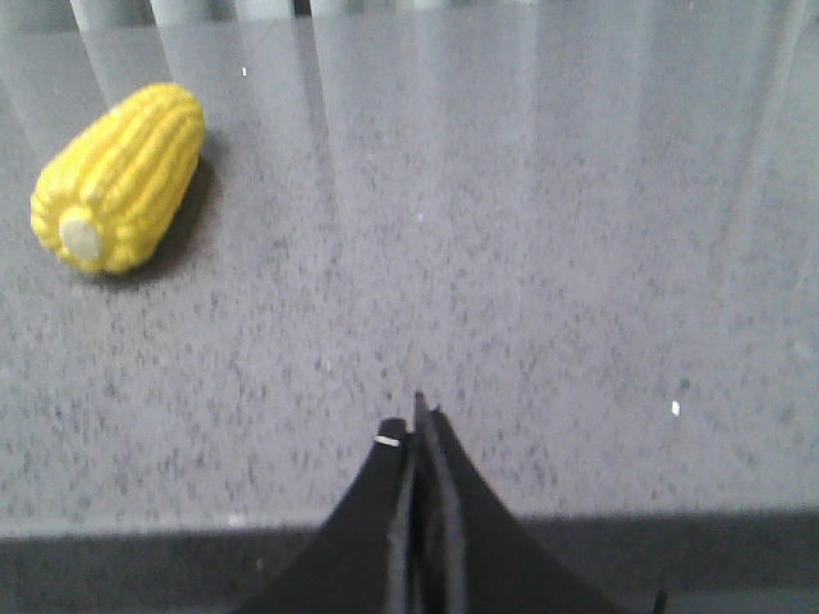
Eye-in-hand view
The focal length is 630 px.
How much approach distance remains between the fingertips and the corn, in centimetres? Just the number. 15
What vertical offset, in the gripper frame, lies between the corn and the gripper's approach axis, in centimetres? 2 up
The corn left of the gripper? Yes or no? Yes.
